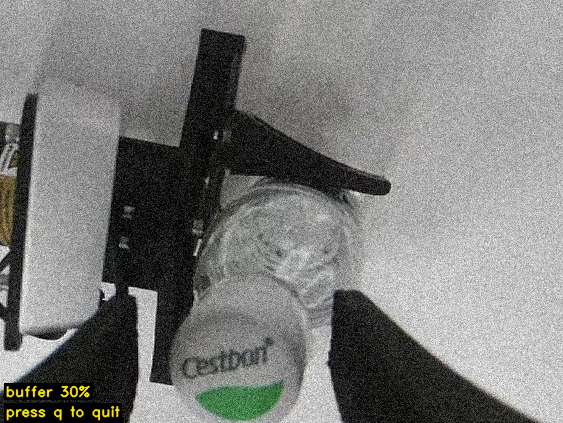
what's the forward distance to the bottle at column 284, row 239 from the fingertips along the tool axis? Looks like 5.1 centimetres.
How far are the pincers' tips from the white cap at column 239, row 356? 1.0 centimetres in a straight line.
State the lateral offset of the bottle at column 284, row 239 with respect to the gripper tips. Roughly 1.7 centimetres right for the bottle at column 284, row 239.
